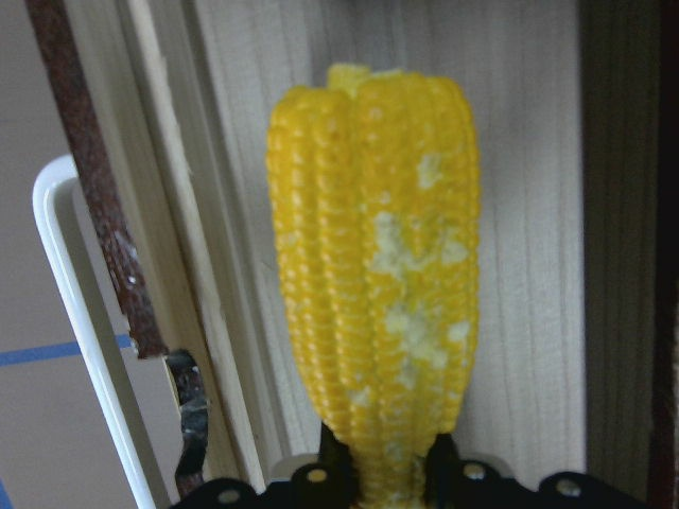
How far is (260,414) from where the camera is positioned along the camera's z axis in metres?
0.205

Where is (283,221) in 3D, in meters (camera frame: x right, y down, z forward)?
(-0.013, -0.008, 0.112)

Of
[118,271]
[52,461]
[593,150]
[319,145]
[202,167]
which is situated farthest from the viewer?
[52,461]

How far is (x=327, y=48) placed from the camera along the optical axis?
7.07 inches

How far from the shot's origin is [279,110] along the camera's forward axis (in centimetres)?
11.1

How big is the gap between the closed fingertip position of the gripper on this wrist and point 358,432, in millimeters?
42

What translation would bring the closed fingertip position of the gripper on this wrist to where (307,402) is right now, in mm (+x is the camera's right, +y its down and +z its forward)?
(-29, 10, 68)

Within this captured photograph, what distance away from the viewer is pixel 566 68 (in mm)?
185

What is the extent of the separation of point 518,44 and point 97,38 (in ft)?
0.465

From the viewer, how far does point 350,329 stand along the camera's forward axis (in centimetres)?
11.2

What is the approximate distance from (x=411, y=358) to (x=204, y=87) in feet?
0.416

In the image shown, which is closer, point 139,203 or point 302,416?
point 139,203

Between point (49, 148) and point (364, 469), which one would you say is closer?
point (364, 469)

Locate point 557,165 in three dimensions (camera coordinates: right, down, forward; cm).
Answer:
(8.6, -3.6, 19.7)

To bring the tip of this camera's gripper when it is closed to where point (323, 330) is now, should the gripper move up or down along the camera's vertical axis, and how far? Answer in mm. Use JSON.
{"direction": "up", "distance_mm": 40}

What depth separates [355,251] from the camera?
0.107 metres

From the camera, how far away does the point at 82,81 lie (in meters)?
0.116

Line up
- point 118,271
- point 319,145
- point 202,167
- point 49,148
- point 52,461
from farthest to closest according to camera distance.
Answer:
point 52,461 > point 49,148 > point 202,167 > point 118,271 > point 319,145

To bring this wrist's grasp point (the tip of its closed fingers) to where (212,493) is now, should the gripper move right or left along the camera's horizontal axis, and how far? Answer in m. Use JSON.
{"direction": "left", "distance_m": 0.040}

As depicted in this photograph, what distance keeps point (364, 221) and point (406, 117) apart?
0.023 m

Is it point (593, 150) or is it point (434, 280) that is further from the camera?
point (593, 150)

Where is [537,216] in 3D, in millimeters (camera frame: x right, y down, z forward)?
(80, -16, 203)

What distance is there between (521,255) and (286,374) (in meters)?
0.115

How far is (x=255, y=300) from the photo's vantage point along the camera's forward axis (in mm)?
208

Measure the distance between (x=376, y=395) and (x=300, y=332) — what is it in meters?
0.023

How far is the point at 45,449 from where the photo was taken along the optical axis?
0.366 m

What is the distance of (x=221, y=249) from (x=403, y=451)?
97 mm
